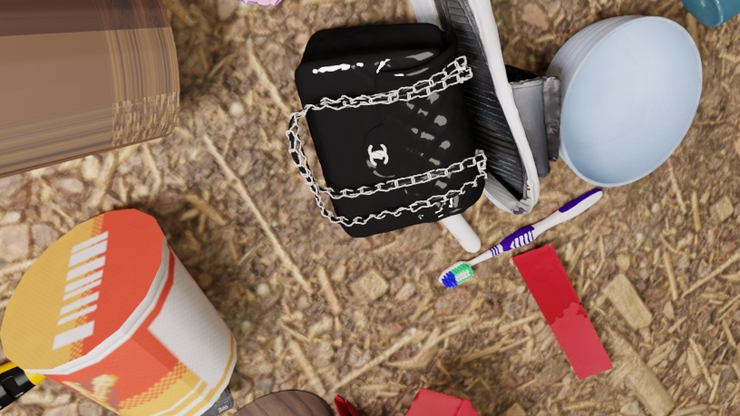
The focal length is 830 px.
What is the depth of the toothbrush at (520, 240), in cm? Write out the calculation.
Edges: (440, 283), (601, 189)
Physical span parallel to the image plane ≈ 17.6 cm
Span in the image = √((601 - 440)² + (283 - 189)²) = 186 px
Depth = focal length · physical span / span in the image = 830 · 17.6 / 186 = 78.5 cm
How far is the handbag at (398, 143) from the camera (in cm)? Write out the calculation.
Edges: (385, 24), (385, 233)
Physical span parallel to the image plane ≈ 15.3 cm
Span in the image = 233 - 24 = 209 px
Depth = focal length · physical span / span in the image = 830 · 15.3 / 209 = 60.8 cm
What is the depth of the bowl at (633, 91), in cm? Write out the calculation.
Edges: (623, 16), (623, 185)
Physical span parallel to the image plane ≈ 14.8 cm
Span in the image = 185 - 16 = 169 px
Depth = focal length · physical span / span in the image = 830 · 14.8 / 169 = 72.7 cm
